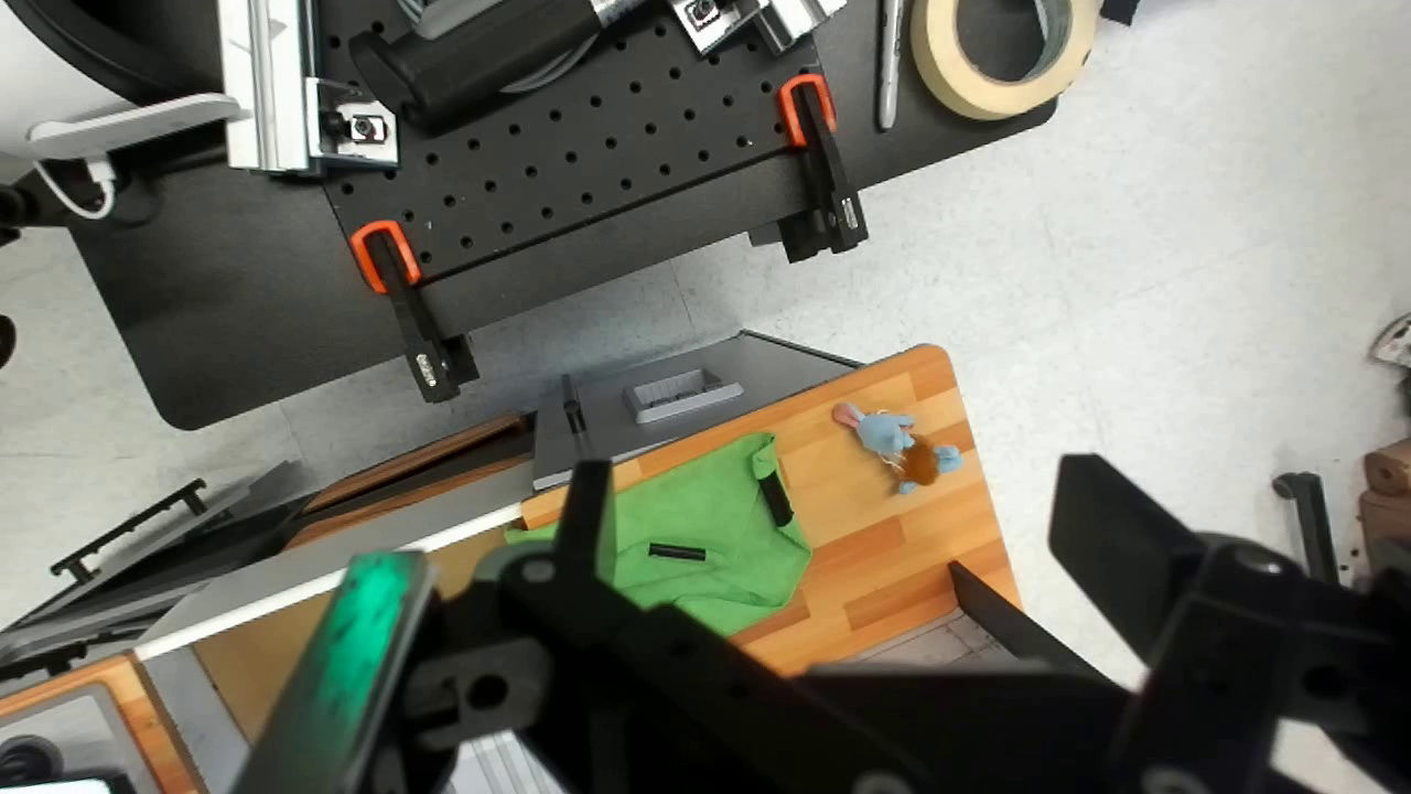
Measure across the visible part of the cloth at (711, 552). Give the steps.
Actual span ~ 14.8 cm
Opposite edges: (674, 468), (745, 627)
Span in the image = sqrt((745 - 674)**2 + (627 - 468)**2) = 174 px
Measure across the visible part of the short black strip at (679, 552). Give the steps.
Actual span ~ 4.8 cm
Opposite edges: (650, 549), (705, 555)
Span in the image = sqrt((705 - 650)**2 + (555 - 549)**2) = 55 px
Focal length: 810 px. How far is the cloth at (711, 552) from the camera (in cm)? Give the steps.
Distance = focal length * actual span / span in the image = 810 * 14.8 / 174 = 68.9 cm
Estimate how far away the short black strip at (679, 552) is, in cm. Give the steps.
Distance = focal length * actual span / span in the image = 810 * 4.8 / 55 = 70.7 cm
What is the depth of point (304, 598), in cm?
68.7
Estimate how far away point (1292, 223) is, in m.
1.380
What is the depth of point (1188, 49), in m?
1.296
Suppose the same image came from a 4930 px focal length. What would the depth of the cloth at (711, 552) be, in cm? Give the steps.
Distance = focal length * actual span / span in the image = 4930 * 14.8 / 174 = 419.3 cm
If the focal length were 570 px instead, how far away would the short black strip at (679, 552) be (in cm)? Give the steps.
Distance = focal length * actual span / span in the image = 570 * 4.8 / 55 = 49.7 cm
